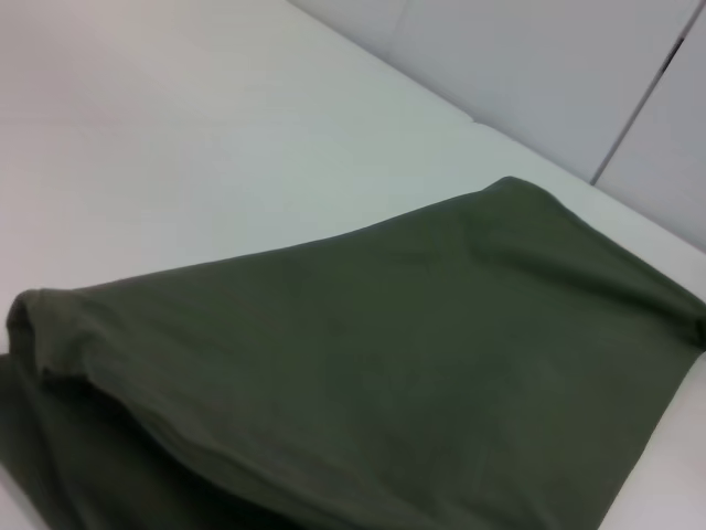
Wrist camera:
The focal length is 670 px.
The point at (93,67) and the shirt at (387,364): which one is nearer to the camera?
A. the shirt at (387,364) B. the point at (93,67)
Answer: A.
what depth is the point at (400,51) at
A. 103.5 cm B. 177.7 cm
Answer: A.
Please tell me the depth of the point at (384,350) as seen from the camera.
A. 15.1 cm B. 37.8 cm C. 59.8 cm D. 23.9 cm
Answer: B.
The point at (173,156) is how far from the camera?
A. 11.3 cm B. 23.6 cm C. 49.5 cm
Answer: C.
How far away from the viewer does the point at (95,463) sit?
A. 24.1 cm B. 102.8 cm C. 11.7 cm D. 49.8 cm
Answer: A.
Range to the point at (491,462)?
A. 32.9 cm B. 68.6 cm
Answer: A.
